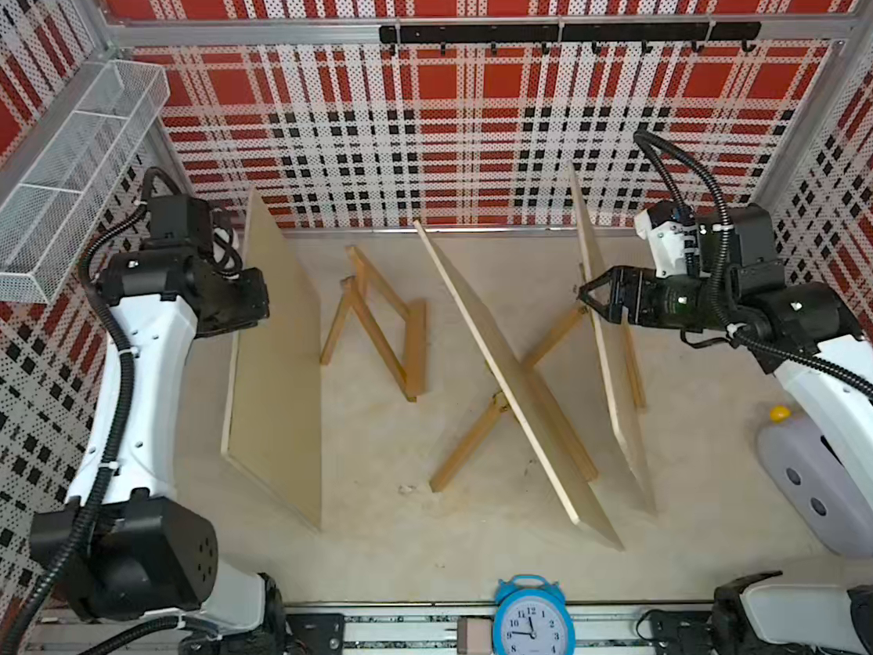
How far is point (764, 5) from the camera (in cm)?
90.1
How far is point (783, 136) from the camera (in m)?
1.092
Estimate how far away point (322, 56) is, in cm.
96.7
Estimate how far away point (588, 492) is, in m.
0.834
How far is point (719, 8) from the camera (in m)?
0.910
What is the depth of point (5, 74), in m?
0.730
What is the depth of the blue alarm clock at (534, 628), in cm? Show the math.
Endpoints: (495, 628), (574, 628)
Real size: about 10.1 cm
Size in the image = 574 - 495 = 79 px
Focal length: about 570 px
Distance = focal length * real size / size in the image = 570 * 10.1 / 79 = 72.9 cm
